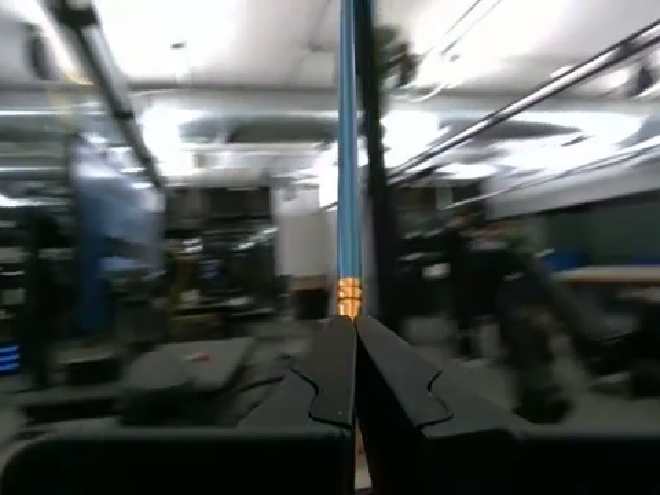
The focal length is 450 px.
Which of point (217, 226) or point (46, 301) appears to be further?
point (217, 226)

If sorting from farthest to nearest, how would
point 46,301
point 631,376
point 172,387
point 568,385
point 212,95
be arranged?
1. point 212,95
2. point 46,301
3. point 568,385
4. point 631,376
5. point 172,387

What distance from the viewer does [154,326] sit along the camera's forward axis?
56.4 centimetres

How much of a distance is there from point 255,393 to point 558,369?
62.8cm

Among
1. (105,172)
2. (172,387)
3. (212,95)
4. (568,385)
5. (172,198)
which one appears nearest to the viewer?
(172,387)

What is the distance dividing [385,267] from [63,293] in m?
0.73

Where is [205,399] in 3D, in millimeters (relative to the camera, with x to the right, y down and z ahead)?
(-269, 328, 942)

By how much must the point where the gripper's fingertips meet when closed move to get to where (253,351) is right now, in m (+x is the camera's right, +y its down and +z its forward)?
(-0.249, 0.311, 1.296)

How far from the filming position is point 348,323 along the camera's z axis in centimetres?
10.0

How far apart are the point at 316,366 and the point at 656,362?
0.70 meters

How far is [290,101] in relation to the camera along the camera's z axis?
13.290ft

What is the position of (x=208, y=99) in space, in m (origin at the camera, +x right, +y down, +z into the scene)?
(-1.085, -1.314, 3.910)

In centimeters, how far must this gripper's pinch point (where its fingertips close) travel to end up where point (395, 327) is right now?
54.8

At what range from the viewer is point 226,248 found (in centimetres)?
477.3

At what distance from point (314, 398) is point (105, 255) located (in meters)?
1.07

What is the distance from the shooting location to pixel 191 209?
4.80m

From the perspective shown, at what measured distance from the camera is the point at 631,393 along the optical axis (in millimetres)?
640

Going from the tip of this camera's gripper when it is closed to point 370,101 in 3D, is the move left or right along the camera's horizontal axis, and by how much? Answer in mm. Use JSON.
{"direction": "right", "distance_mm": 53}

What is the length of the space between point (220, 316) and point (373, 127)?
3.33m

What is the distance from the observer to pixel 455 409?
63 mm

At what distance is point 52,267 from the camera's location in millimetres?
950

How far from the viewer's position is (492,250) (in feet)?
2.58

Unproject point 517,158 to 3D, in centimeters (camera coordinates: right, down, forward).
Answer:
(214.5, -101.6, 522.2)

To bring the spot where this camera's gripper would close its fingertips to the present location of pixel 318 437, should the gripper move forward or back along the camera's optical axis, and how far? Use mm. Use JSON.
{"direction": "back", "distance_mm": 75}

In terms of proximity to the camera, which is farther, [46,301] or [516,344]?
[46,301]

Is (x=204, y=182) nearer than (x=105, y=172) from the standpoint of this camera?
No

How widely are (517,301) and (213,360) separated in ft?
2.47
